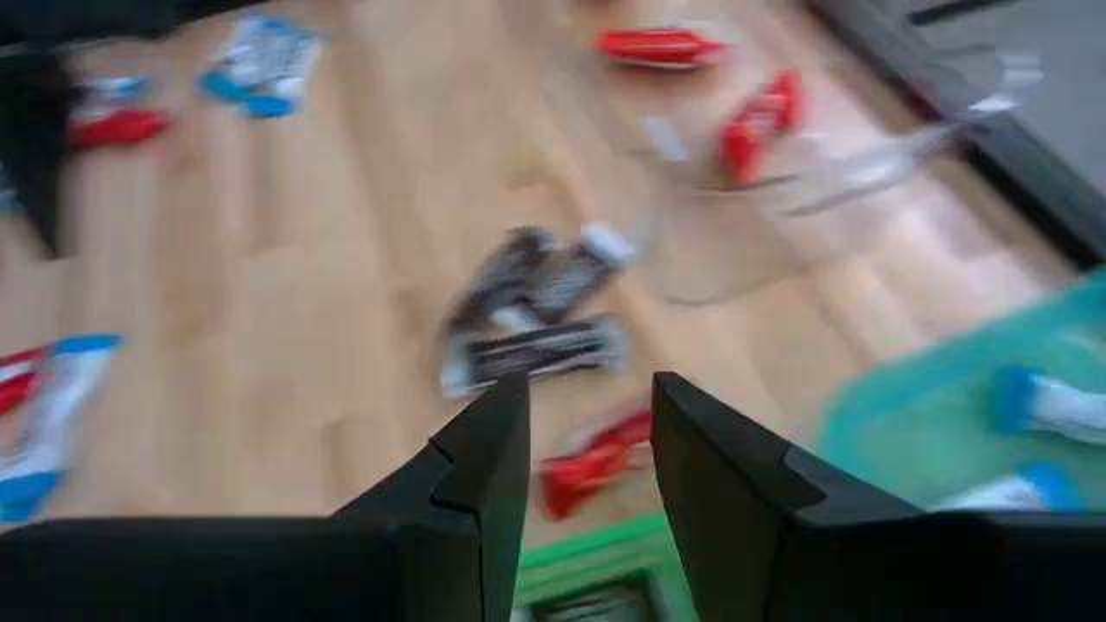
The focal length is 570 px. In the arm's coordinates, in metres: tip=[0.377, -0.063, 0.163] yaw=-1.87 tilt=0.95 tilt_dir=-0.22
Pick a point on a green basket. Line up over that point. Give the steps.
Green basket: pixel (628, 550)
Spot straight below the gripper: (615, 530)
Offset right in the picture ≈ 0.005 m
Offset up in the picture ≈ -0.005 m
Picture right, in the arm's axes = (cos(yaw), sin(yaw)) = (cos(-1.87), sin(-1.87)) = (-0.295, -0.956)
Picture up, in the arm's axes = (-sin(yaw), cos(yaw)) = (0.956, -0.295)
Move = offset right × picture right + offset up × picture up = 0.005 × (-0.295, -0.956) + (-0.005) × (0.956, -0.295) = (-0.006, -0.003) m
Target = tip + move = (0.377, -0.063) + (-0.006, -0.003) = (0.371, -0.066) m
Distance to move = √((-0.006)² + (-0.003)²) = 0.007 m
Lined up to begin with (within 0.02 m)? 0.007 < 0.02, so yes
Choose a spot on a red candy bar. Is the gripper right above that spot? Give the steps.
Red candy bar: pixel (769, 114)
Spot straight below the gripper: (615, 530)
Offset right in the picture ≈ 0.108 m
Offset up in the picture ≈ 0.241 m
Picture right, in the arm's axes = (cos(yaw), sin(yaw)) = (cos(-1.87), sin(-1.87)) = (-0.295, -0.956)
Picture up, in the arm's axes = (-sin(yaw), cos(yaw)) = (0.956, -0.295)
Move = offset right × picture right + offset up × picture up = 0.108 × (-0.295, -0.956) + 0.241 × (0.956, -0.295) = (0.199, -0.174) m
Target = tip + move = (0.377, -0.063) + (0.199, -0.174) = (0.576, -0.237) m
Distance to move = √(0.199² + (-0.174)²) = 0.264 m
Lined up (within 0.02 m)? 0.264 ≥ 0.02, so no
